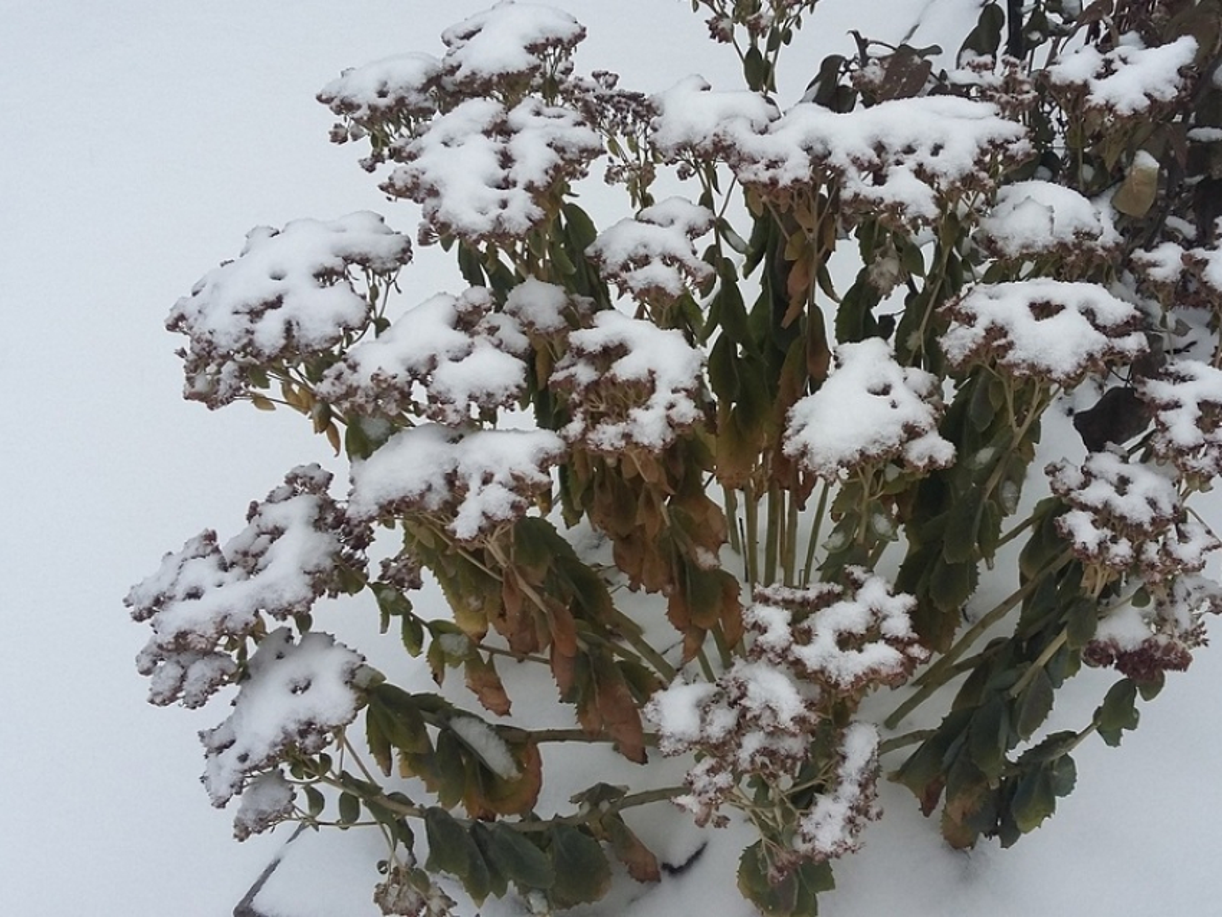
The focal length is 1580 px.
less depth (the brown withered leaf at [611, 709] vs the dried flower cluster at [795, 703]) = The dried flower cluster
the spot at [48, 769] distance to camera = 124.9 centimeters
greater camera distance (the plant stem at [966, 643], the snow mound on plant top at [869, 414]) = The plant stem
